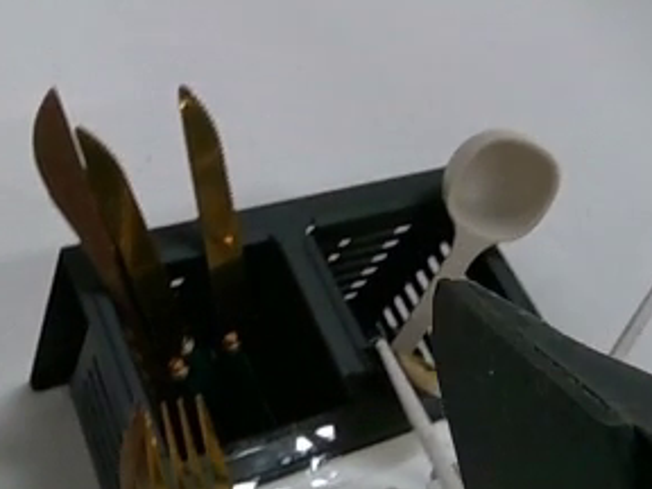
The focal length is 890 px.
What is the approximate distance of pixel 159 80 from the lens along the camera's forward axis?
0.56 m

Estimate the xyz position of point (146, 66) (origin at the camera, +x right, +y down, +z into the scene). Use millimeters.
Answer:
(-117, -115, 560)

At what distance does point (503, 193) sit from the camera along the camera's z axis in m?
0.39

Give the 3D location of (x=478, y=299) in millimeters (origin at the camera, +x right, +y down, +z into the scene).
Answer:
(22, 8, 132)

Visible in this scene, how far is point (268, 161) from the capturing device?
0.56 m

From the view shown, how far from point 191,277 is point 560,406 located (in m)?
0.26

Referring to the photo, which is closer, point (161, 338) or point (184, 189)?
point (161, 338)

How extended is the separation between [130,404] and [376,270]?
0.540 feet

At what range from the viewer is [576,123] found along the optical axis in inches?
26.83

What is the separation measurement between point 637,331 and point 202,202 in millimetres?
346

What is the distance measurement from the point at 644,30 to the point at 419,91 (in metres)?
0.26

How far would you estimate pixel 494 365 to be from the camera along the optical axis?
12.0 centimetres

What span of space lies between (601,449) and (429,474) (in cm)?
25.1

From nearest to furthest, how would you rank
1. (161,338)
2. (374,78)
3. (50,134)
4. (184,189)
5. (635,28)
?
(50,134) → (161,338) → (184,189) → (374,78) → (635,28)

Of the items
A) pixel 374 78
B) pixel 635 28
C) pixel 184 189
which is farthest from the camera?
pixel 635 28

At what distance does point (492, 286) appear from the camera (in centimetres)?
39.7

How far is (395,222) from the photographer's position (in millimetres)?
400

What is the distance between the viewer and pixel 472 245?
390mm

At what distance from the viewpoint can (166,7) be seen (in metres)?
0.59

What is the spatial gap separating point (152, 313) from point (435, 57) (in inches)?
15.64

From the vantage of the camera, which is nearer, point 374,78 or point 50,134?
point 50,134

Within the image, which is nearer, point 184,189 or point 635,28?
point 184,189

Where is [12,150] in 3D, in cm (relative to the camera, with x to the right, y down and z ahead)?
(-18.0, -5.4, 49.0)
